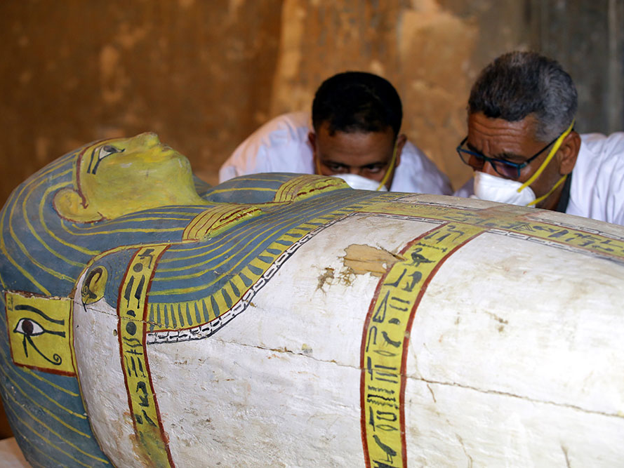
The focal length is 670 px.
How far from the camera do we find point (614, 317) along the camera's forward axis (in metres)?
1.19

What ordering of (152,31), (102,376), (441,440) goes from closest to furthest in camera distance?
(441,440), (102,376), (152,31)

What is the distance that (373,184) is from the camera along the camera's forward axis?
107 inches

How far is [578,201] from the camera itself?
8.43 feet

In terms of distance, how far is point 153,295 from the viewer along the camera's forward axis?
1630mm

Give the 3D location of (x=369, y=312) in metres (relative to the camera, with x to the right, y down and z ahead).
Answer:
(0.12, 0.16, 1.36)

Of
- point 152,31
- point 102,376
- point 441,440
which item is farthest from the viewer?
point 152,31

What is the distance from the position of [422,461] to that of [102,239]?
1044 millimetres

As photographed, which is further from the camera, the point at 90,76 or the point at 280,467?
the point at 90,76

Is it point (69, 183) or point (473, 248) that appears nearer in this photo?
point (473, 248)

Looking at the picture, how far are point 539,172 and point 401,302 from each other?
4.21 ft

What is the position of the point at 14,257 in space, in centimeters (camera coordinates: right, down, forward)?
(-84, 7, 190)

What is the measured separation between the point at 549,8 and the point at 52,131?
3685 millimetres

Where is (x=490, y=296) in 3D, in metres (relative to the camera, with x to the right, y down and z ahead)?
(0.35, 0.12, 1.30)

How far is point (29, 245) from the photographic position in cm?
190

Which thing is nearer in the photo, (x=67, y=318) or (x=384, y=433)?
(x=384, y=433)

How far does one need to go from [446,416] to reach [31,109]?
4.84 m

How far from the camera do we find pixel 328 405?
1.39 metres

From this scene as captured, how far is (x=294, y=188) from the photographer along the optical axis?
2016 mm

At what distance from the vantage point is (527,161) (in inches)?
93.6

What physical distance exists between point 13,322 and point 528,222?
4.60 ft

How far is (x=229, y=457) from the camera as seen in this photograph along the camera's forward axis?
1559mm

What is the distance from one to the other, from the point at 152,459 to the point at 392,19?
3156mm
